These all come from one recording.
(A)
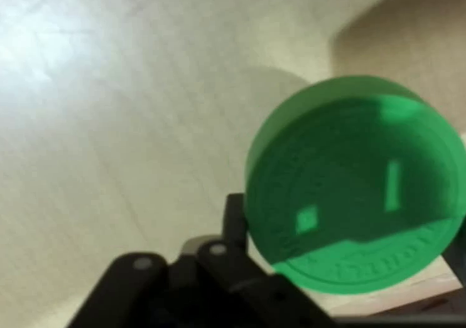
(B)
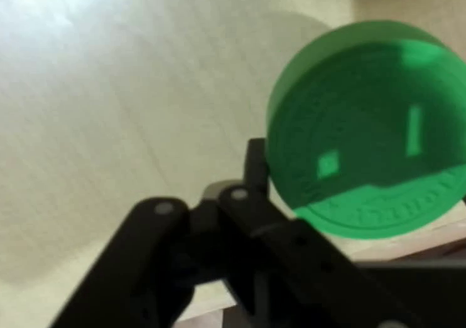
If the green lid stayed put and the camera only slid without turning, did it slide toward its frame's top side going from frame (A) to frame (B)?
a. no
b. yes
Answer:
a
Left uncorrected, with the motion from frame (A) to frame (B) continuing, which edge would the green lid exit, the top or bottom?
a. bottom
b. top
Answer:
b
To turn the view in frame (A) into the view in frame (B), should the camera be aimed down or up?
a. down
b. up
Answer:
a
